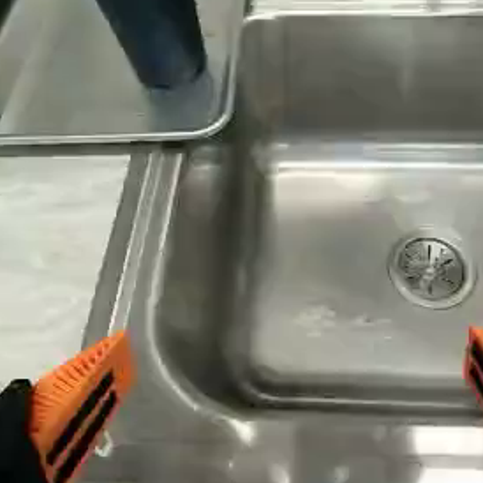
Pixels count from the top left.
Edge to edge, the drain spans 105 millimetres.
Of the drain and the tray, the one sitting further away is the drain.
In the real scene, the tray @ x=57, y=83 and the drain @ x=429, y=272 are separated by 453 millimetres, point to point.
